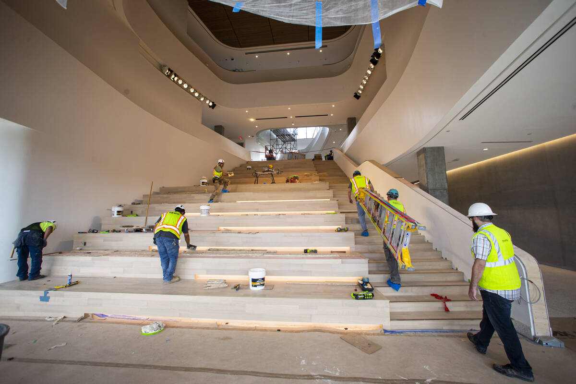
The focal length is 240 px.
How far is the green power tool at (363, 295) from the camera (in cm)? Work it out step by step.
Opposite edges: (350, 296), (374, 295)
Real size across the view ≈ 30.2 cm
Size in pixels = sqrt((374 - 350)^2 + (296 - 295)^2) = 24 px
Distance from the camera = focal length * real size / size in pixels = 240 * 30.2 / 24 = 302.0 cm
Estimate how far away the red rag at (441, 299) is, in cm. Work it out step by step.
Opposite edges: (431, 293), (448, 311)
Real size across the view ≈ 35.5 cm
Size in pixels = sqrt((448 - 431)^2 + (311 - 293)^2) = 25 px
Distance from the camera = focal length * real size / size in pixels = 240 * 35.5 / 25 = 340.8 cm
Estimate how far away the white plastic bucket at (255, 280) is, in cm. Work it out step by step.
Opposite edges: (257, 268), (257, 290)
Real size across the view ≈ 32.7 cm
Size in pixels = 290 - 268 = 22 px
Distance from the camera = focal length * real size / size in pixels = 240 * 32.7 / 22 = 356.7 cm
